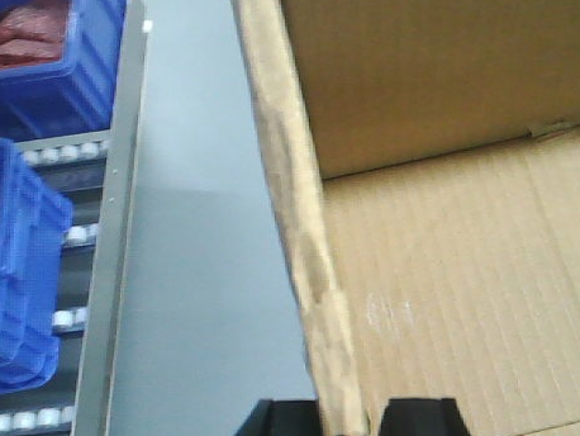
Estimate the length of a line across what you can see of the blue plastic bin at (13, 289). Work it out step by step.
Actual size ≈ 35.8 cm
Opposite edges: (13, 145), (13, 389)
Apparent size = 389 - 145 = 244 px
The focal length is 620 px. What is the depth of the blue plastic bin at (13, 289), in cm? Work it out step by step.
Distance = focal length * actual size / apparent size = 620 * 35.8 / 244 = 91.0 cm
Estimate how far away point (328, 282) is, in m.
0.109
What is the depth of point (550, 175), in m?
0.316
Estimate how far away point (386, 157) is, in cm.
31.2
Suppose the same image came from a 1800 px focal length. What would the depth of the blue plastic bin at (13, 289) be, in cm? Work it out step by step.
Distance = focal length * actual size / apparent size = 1800 * 35.8 / 244 = 264.1 cm
